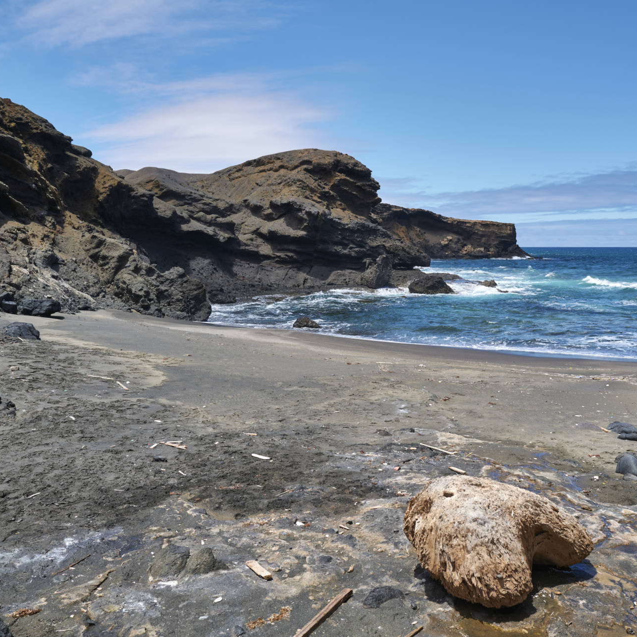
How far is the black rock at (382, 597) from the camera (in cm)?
304.7
